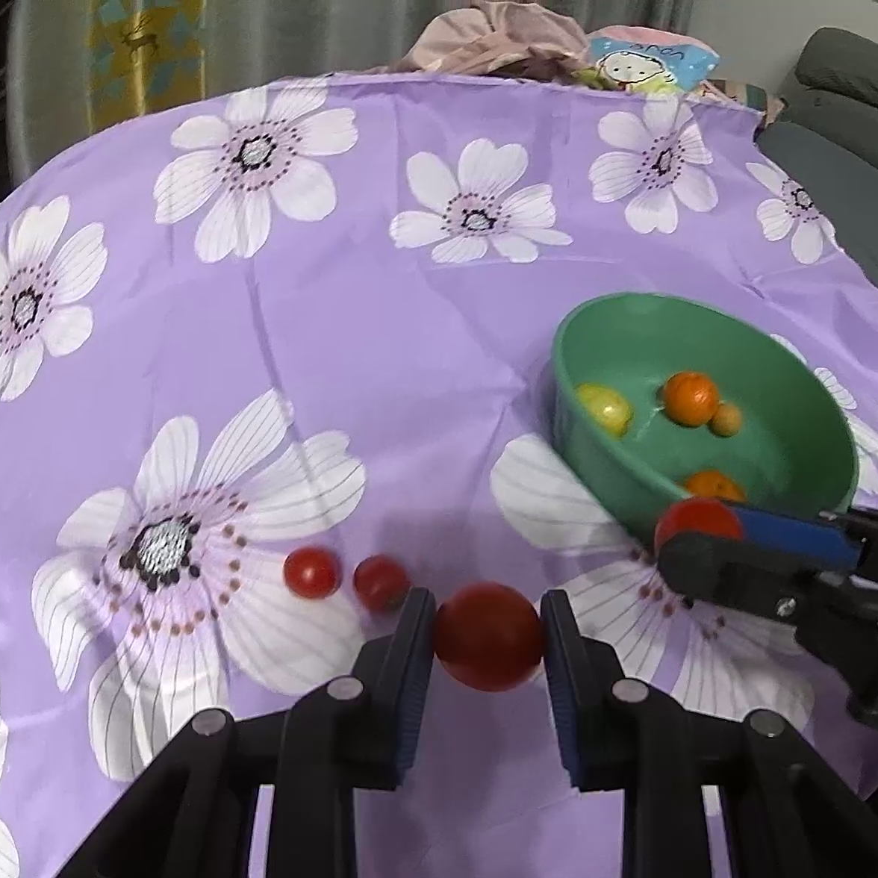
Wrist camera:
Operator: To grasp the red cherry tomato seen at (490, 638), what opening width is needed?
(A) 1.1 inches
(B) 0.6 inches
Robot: (A)
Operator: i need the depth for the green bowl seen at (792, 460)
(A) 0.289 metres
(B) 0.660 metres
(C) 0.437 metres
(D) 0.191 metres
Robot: (A)
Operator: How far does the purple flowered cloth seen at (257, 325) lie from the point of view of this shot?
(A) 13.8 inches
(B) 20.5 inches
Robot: (A)
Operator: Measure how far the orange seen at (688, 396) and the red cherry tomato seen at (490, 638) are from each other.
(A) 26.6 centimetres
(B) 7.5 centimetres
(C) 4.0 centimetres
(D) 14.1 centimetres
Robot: (A)
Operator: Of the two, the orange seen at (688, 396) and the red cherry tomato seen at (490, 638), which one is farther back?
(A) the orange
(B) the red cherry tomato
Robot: (A)
